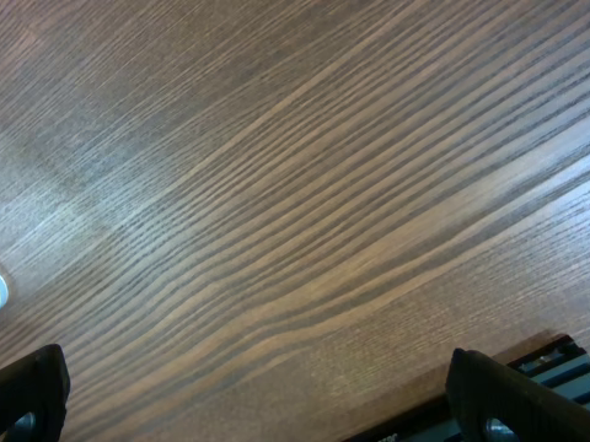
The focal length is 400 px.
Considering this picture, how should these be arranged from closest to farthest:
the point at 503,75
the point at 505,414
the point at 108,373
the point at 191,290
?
the point at 505,414 < the point at 503,75 < the point at 191,290 < the point at 108,373

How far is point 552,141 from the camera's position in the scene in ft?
0.773

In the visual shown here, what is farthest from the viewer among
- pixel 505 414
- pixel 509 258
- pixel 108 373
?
pixel 108 373

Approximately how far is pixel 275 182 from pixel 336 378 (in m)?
0.149

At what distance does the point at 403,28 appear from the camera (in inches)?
8.84

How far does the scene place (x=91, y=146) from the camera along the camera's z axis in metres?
0.255

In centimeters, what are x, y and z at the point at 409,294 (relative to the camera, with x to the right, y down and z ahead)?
(7.5, 4.8, 26.7)

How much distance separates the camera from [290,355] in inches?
11.32

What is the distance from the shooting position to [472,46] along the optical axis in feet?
0.738

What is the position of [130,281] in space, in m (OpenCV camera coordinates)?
(-0.119, 0.044, 0.281)

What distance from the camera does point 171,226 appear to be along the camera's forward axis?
0.266 metres

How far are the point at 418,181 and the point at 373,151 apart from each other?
33mm

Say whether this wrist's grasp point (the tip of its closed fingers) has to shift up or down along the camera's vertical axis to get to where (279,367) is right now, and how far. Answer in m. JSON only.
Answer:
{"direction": "down", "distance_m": 0.073}

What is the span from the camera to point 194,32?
232 mm

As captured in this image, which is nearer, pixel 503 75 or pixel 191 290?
pixel 503 75

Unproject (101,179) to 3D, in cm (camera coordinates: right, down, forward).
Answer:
(-13.1, -2.8, 26.1)

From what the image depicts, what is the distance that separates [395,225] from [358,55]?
0.104m

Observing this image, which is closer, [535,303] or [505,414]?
[505,414]

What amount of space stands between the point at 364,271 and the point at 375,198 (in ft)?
0.163

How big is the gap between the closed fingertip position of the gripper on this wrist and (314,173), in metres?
0.169

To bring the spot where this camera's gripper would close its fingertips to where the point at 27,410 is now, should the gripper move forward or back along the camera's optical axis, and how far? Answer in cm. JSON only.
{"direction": "back", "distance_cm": 1.8}

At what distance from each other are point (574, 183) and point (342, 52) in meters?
0.155

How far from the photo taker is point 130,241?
0.272 meters

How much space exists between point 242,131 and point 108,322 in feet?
0.581

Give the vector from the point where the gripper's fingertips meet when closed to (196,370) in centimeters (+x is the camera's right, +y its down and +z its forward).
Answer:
(-6.8, 7.9, 20.3)

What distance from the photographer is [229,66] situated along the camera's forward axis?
0.236 meters
